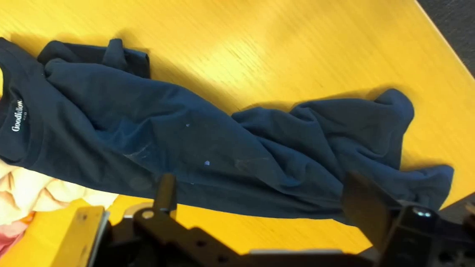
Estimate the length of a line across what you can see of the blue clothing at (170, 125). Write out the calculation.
True span: about 54.2 cm
Edge pixels: (2, 95), (452, 177)
Span in pixels = sqrt((452 - 2)^2 + (177 - 95)^2) = 457 px
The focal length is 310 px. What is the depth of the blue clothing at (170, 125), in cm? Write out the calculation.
Distance from the camera = focal length * true span / span in pixels = 310 * 54.2 / 457 = 36.8 cm
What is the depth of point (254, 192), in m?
0.390
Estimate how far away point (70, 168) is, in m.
0.368
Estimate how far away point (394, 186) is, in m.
0.388
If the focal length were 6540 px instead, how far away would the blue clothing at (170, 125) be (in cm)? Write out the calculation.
Distance from the camera = focal length * true span / span in pixels = 6540 * 54.2 / 457 = 775.6 cm
